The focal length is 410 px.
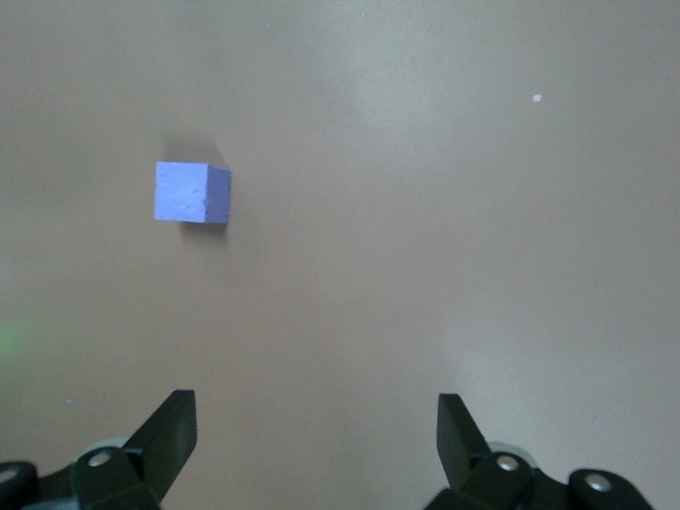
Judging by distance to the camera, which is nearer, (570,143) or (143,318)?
(570,143)

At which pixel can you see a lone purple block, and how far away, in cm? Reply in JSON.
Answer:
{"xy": [192, 191], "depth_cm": 43.3}

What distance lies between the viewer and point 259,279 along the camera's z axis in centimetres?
49.5

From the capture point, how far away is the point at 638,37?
1.357 feet

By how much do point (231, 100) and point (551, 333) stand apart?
45.1 cm

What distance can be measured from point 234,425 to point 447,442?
44.8 cm

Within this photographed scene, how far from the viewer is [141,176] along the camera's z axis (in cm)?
50.2

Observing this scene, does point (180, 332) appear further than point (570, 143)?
Yes

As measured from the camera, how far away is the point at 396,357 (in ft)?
1.583

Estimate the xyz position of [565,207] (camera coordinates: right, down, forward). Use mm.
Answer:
(239, -56, 440)

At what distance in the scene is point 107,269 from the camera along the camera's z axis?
0.521 m

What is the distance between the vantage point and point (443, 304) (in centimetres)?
46.9

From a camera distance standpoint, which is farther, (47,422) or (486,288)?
(47,422)

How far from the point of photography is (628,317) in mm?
443

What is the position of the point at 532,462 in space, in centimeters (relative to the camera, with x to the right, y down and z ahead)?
(22.0, 23.6, 47.4)

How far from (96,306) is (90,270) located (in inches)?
1.86

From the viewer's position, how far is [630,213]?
0.432 m

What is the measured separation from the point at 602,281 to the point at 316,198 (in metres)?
0.328
